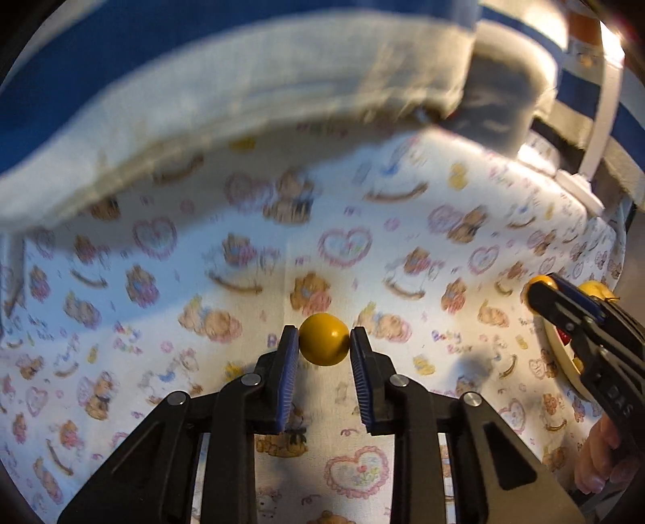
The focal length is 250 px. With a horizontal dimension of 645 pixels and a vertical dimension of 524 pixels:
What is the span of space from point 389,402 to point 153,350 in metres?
0.16

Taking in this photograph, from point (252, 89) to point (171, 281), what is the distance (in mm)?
136

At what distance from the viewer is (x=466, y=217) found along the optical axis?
150 millimetres

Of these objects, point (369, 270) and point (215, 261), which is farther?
point (369, 270)

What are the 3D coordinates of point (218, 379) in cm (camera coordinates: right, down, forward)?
(-6.5, 6.9, 13.5)

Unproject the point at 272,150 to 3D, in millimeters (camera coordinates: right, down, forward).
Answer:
(-24, -60, 112)

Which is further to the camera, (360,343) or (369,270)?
(369,270)

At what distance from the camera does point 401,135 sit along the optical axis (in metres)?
0.11

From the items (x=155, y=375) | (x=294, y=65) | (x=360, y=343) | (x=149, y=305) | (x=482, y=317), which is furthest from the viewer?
(x=482, y=317)

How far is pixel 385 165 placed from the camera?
0.12 meters

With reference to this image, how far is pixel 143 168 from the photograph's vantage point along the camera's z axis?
0.257 feet

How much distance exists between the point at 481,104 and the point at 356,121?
0.351 ft

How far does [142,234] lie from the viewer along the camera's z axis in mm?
128

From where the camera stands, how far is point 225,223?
5.35 inches

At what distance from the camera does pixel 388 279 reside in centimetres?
18.0

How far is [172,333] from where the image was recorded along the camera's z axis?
151 mm

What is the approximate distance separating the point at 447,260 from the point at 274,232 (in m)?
0.13
